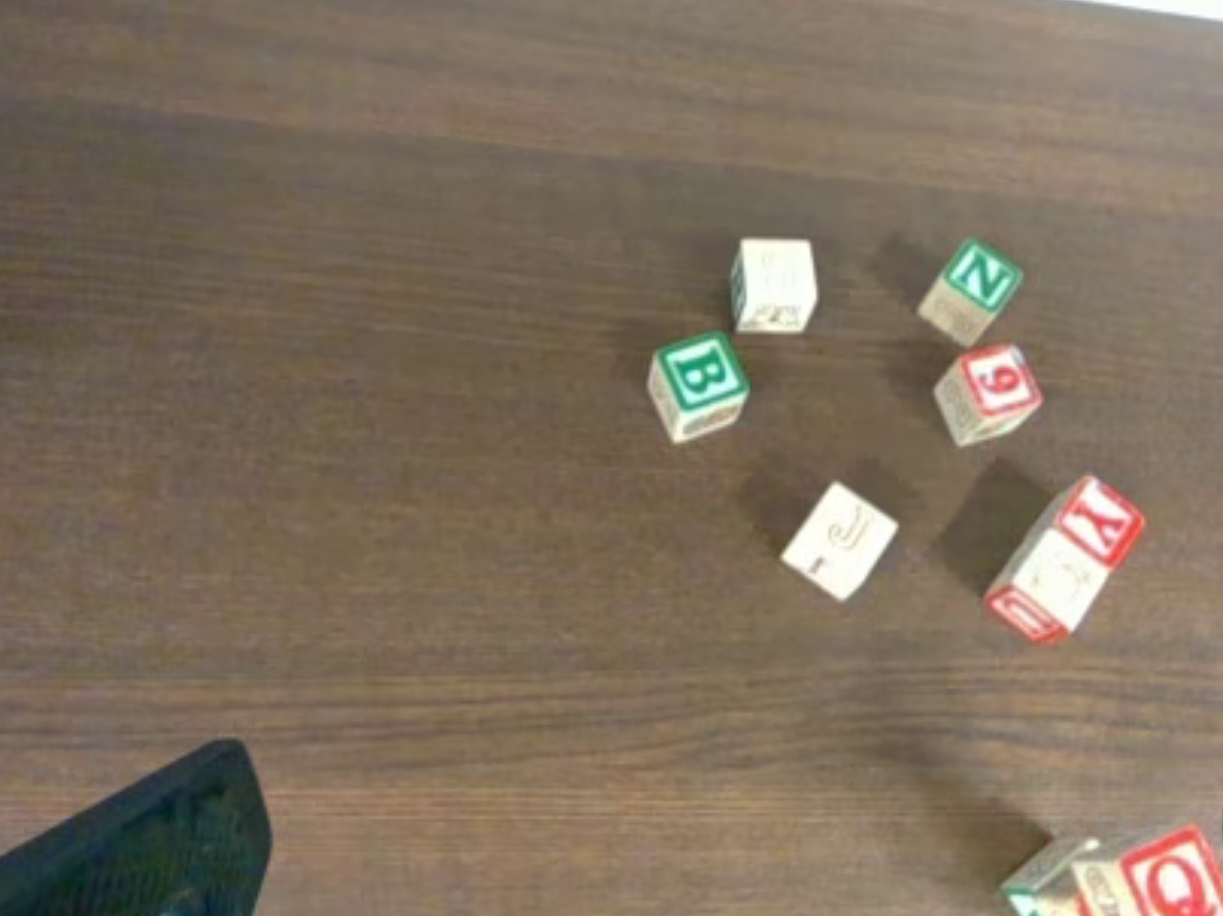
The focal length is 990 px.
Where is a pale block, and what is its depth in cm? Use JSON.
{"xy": [836, 547], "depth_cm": 37.8}
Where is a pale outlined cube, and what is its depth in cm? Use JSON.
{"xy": [696, 380], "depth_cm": 39.5}
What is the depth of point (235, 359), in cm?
39.4
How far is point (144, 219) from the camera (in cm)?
41.0
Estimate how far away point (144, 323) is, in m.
0.392
